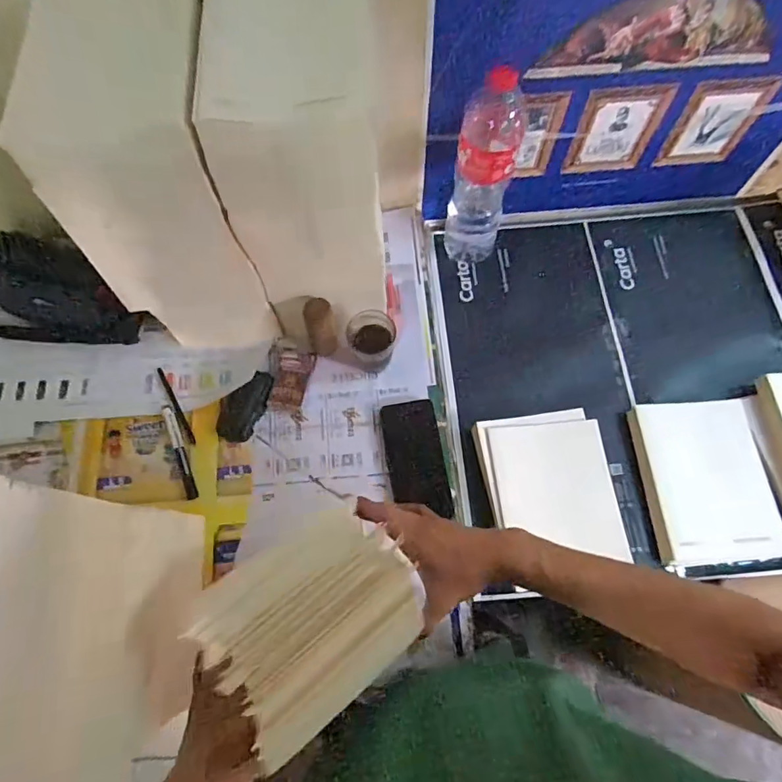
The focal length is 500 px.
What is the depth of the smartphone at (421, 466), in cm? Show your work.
Opposite edges: (420, 399), (444, 518)
True size parallel to the image plane ≈ 17.0 cm
Size in pixels = √((444 - 420)² + (518 - 399)²) = 121 px
Distance = focal length × true size / size in pixels = 500 × 17.0 / 121 = 70.2 cm
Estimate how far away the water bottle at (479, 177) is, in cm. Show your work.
Opposite edges: (508, 65), (459, 261)
True size parallel to the image plane ≈ 30.8 cm
Size in pixels = √((508 - 459)² + (261 - 65)²) = 202 px
Distance = focal length × true size / size in pixels = 500 × 30.8 / 202 = 76.2 cm
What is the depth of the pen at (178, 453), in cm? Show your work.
Opposite edges: (167, 405), (193, 500)
True size parallel to the image plane ≈ 14.1 cm
Size in pixels = √((193 - 167)² + (500 - 405)²) = 98 px
Distance = focal length × true size / size in pixels = 500 × 14.1 / 98 = 71.9 cm
